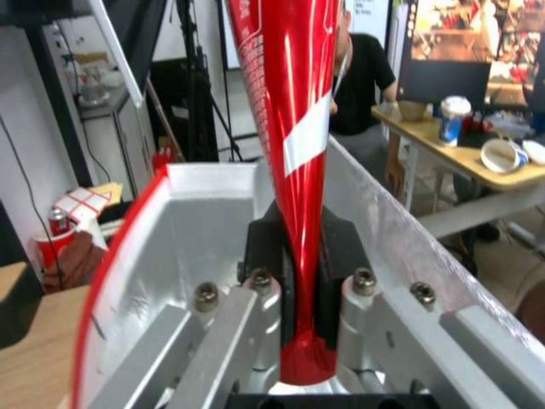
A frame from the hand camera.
**How far does the camera sit from pixel <64, 188>?**
around 1.108 m

**What distance separates pixel <54, 199> from the camera?**
around 1.032 m

**What's the camera depth reading for pixel <57, 145>?**
around 1.084 m

